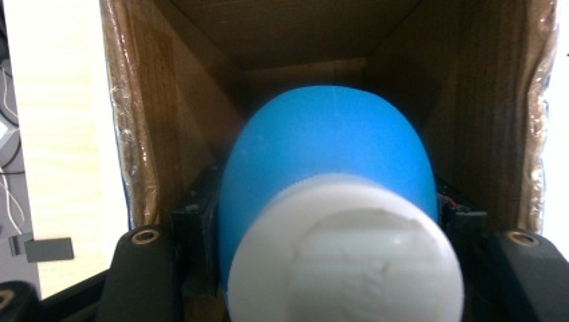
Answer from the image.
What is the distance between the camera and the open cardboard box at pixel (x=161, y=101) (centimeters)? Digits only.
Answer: 8.4
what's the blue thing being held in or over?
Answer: an open cardboard box
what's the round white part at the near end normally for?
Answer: it looks like a cap, which closes a container and keeps what's inside from spilling.
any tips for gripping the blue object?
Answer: hold it firmly around its rounded sides so it doesn't slip, but don't squeeze hard enough to dent it.
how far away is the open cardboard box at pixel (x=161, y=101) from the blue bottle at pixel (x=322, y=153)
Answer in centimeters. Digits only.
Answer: 5.0
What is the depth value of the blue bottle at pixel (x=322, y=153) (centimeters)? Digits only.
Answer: 6.9
